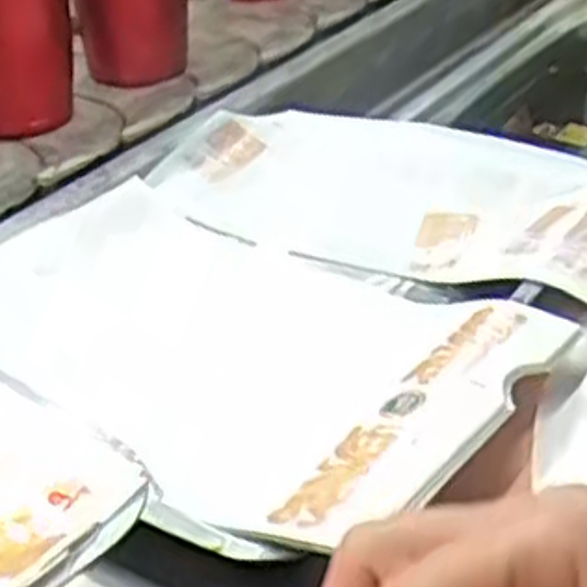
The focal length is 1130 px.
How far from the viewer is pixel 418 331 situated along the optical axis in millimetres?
584

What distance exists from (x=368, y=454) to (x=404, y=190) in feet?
0.809

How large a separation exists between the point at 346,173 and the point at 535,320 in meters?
0.204

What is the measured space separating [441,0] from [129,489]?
1.959ft

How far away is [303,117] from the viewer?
0.789 meters

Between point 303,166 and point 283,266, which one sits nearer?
point 283,266

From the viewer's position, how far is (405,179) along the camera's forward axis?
0.682 metres

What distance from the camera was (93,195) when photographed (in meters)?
0.690

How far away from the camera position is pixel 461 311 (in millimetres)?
569

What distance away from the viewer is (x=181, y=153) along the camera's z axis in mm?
738

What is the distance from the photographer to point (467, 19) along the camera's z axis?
97.7 centimetres

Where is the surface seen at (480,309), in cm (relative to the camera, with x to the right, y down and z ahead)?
(9.2, 0.8, 55.1)

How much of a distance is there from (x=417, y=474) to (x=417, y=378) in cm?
6.6

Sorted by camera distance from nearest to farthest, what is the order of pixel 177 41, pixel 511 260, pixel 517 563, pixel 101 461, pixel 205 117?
pixel 517 563, pixel 101 461, pixel 511 260, pixel 205 117, pixel 177 41

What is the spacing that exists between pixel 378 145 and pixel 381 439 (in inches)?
11.61

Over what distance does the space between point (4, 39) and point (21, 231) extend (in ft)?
0.578

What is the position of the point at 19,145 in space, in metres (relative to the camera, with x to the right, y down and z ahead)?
(-0.186, -0.100, 0.765)

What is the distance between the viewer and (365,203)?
26.59 inches

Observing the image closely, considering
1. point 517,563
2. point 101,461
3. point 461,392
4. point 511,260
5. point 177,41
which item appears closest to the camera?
point 517,563

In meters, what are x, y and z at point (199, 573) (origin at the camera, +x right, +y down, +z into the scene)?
(-0.037, 0.112, 0.458)

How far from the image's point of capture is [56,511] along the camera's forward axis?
0.407m

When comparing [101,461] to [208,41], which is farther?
[208,41]

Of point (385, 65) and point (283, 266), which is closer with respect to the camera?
point (283, 266)
